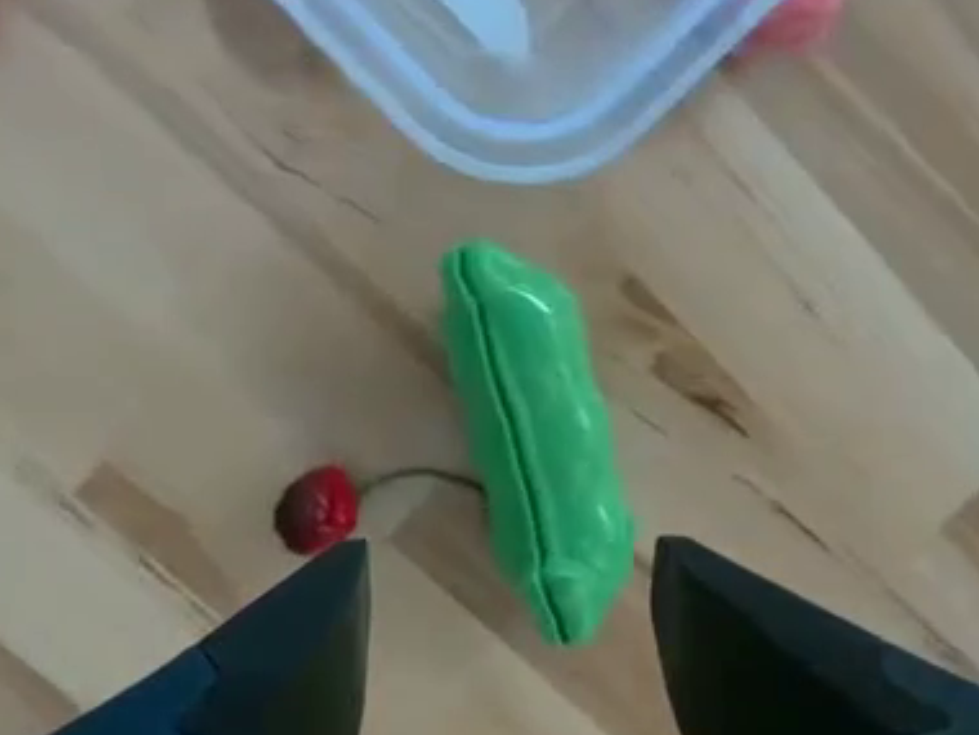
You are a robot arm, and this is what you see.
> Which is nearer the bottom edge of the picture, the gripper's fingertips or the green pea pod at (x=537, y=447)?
the gripper's fingertips
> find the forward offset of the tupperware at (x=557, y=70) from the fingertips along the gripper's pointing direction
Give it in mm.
107 mm
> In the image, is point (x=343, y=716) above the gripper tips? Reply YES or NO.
NO
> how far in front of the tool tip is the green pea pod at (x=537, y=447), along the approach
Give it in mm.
70 mm
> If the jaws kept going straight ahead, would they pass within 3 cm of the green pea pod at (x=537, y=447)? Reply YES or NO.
YES
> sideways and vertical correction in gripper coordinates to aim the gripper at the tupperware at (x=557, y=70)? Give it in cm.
right 1.5 cm, up 6.5 cm
